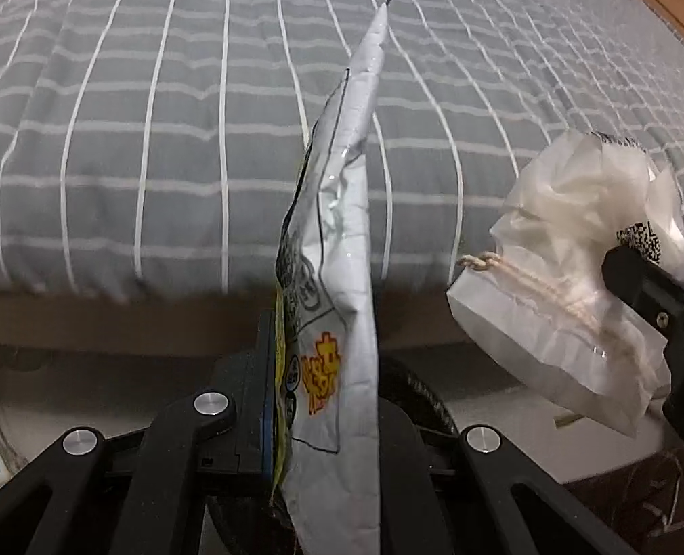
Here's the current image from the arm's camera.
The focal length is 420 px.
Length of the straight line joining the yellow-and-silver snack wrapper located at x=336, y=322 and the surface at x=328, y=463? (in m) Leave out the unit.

0.025

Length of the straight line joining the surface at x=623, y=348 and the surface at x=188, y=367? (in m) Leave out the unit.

0.645

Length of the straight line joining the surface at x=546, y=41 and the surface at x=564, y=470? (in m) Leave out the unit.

0.784

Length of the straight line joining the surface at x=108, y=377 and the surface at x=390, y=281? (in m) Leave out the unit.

0.567

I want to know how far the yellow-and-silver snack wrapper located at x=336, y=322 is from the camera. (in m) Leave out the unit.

0.067

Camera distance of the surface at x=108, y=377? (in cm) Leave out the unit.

60.7

